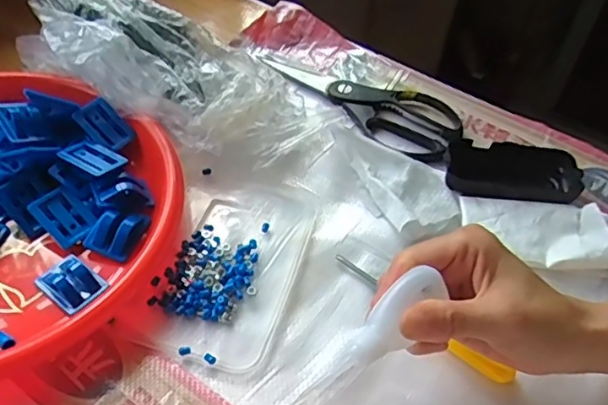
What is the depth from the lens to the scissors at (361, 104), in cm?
56.4
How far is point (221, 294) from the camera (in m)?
0.423
